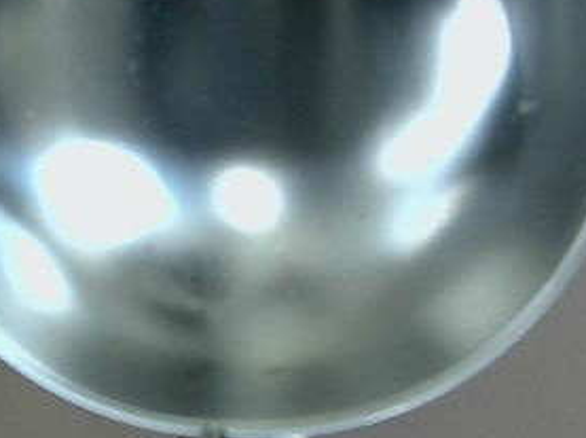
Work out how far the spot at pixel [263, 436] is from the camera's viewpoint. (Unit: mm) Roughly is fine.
123

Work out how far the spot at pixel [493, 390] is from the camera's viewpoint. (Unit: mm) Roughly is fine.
272

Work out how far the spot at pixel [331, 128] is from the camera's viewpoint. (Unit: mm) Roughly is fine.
154

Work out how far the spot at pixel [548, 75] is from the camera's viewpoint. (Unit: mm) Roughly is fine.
167

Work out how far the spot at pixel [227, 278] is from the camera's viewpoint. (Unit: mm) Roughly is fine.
149

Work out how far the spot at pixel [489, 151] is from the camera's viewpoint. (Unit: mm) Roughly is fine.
162

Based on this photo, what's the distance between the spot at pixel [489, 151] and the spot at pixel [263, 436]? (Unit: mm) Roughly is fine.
64

